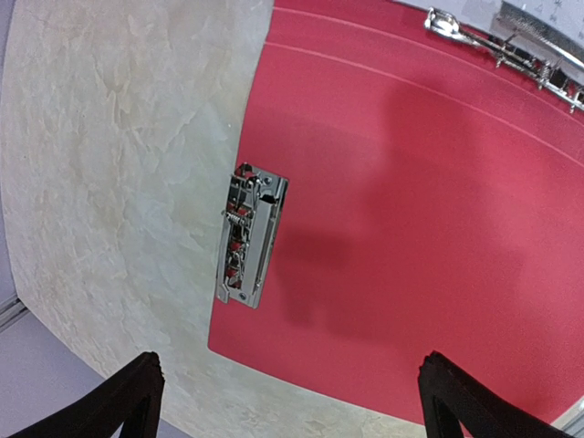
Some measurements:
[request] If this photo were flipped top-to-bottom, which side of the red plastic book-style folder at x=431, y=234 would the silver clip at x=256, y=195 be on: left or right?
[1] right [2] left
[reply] [2] left
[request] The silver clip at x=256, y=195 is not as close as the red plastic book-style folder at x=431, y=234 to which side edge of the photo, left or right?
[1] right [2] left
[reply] [1] right
